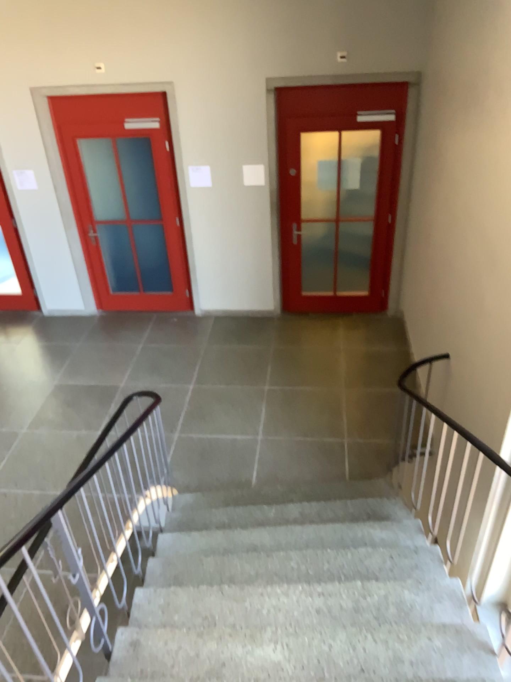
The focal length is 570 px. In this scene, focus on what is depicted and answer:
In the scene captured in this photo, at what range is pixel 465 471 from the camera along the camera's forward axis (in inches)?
132

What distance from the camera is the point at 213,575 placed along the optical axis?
2.98 metres

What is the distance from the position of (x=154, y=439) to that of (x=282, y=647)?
1366 mm

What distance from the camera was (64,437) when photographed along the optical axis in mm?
4938

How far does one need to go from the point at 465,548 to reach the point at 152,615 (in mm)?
1922

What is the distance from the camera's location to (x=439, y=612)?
2.65m

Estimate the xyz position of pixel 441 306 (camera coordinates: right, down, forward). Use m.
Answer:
(1.40, -0.20, 4.27)

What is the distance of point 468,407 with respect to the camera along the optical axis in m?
3.56

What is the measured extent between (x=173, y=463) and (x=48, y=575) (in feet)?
4.49

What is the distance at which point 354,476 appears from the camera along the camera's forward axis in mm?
4367

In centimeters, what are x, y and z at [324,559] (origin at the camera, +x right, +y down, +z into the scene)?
(39, 124, 314)

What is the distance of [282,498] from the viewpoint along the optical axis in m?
4.10

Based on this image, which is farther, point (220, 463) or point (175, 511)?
point (220, 463)

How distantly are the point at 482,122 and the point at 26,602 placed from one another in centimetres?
370

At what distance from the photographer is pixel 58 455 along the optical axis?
15.5ft

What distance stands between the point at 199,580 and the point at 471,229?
2578mm

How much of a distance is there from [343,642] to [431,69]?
14.6 ft

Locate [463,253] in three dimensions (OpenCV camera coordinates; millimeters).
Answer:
(1350, -520, 3707)

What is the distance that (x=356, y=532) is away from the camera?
348 centimetres
